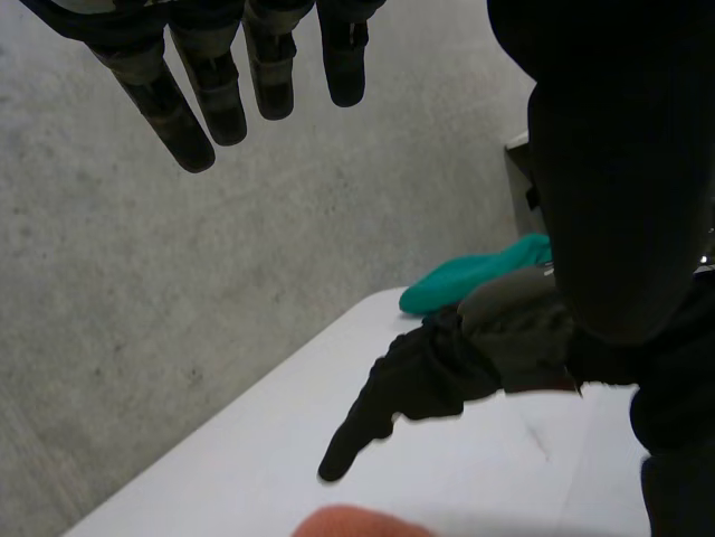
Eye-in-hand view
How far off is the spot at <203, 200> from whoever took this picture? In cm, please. 74 cm
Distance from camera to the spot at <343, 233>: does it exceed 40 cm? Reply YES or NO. YES
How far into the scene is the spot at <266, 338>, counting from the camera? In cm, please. 79 cm
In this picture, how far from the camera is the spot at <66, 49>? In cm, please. 61 cm
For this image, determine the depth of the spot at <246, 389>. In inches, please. 29 in
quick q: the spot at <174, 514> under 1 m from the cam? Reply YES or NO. YES
